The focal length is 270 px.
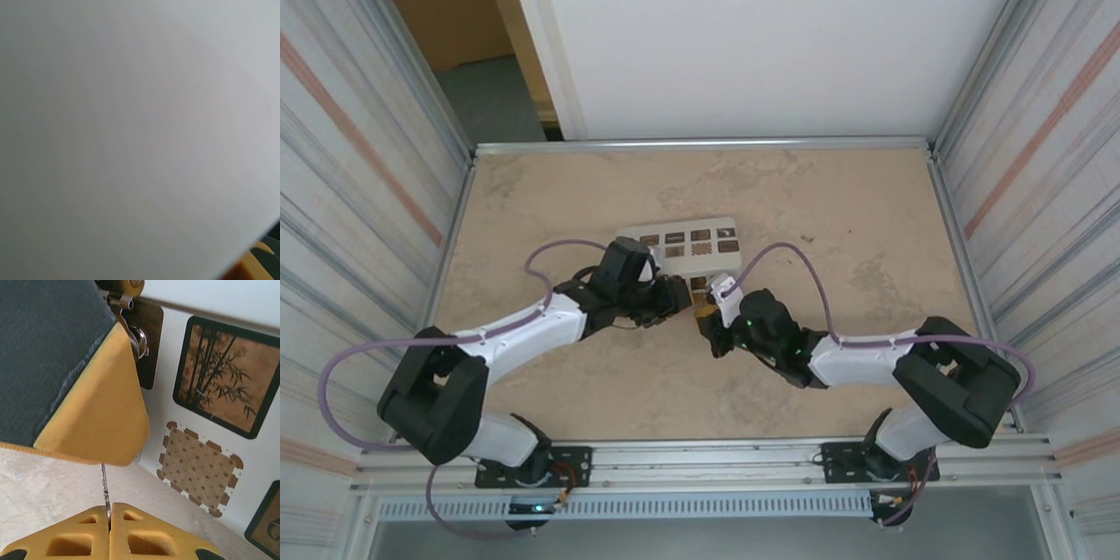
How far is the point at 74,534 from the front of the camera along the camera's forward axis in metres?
0.07

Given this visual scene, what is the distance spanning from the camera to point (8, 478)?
20.8cm

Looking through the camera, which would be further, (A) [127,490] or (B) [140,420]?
(A) [127,490]

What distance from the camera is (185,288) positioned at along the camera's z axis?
0.07 meters

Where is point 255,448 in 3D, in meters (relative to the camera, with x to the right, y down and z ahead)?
(0.032, 0.008, 0.079)

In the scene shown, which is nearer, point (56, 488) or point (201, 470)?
point (201, 470)

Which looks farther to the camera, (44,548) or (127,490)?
(127,490)

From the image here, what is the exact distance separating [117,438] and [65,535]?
0.03m

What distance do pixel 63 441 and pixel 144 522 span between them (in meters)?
0.04

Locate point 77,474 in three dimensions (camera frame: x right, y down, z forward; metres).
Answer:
(-0.048, 0.041, 0.204)

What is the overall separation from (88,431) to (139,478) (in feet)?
0.45

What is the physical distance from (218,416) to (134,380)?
2.7 centimetres

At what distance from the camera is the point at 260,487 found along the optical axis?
82 millimetres

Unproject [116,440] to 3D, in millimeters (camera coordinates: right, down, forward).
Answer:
(-7, 6, 77)

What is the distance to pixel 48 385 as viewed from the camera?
0.06 metres

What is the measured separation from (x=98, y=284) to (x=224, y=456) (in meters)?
0.07

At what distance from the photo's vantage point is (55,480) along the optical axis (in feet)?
0.67

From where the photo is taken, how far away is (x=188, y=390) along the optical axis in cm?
8.7

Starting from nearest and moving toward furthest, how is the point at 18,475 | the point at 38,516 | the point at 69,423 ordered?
1. the point at 69,423
2. the point at 38,516
3. the point at 18,475

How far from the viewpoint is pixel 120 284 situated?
0.09 meters

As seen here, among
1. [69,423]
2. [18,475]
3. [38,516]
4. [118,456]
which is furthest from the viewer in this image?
[18,475]

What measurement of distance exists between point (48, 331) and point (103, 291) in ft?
0.14

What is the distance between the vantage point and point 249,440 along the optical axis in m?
0.08
